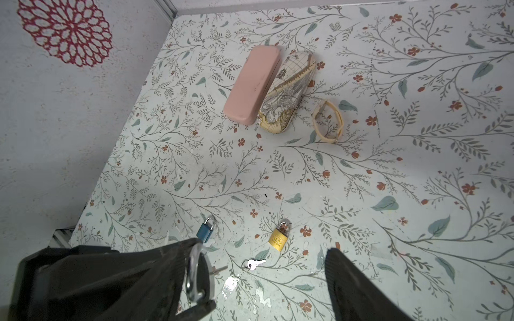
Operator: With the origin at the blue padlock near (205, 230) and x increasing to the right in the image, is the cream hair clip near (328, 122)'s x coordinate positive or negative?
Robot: positive
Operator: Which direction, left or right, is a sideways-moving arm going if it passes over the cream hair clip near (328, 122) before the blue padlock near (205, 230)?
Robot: left
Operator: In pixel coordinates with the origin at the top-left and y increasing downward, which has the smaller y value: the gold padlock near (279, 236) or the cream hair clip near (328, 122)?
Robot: the cream hair clip
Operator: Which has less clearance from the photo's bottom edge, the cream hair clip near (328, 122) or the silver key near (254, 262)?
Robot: the silver key
